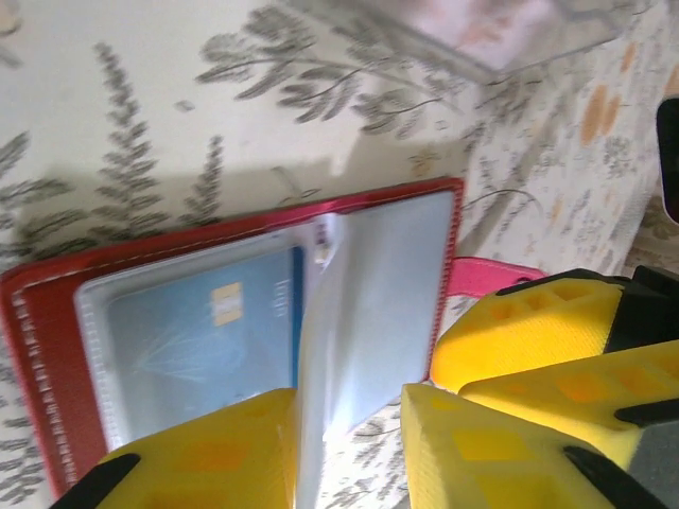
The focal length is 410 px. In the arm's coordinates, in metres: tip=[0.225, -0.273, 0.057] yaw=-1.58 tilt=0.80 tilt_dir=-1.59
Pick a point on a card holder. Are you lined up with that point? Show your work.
Card holder: pixel (42, 318)
Where the gripper would land if lowered vertically: (258, 338)
Error right in the image ~ -0.043 m
Error up in the image ~ 0.028 m
Image right, in the arm's axes = (cos(yaw), sin(yaw)) = (cos(-1.58), sin(-1.58)) = (-0.009, -1.000)
Image up, in the arm's axes = (-sin(yaw), cos(yaw)) = (1.000, -0.009)
Move = error right * image right + error up * image up = -0.043 * (-0.009, -1.000) + 0.028 * (1.000, -0.009) = (0.028, 0.043) m
Goal = tip + move = (0.225, -0.273) + (0.028, 0.043) = (0.253, -0.230) m
Length of the move = sqrt(0.028**2 + 0.043**2) = 0.051 m
Lined up (within 0.02 m)? 0.051 >= 0.02, so no
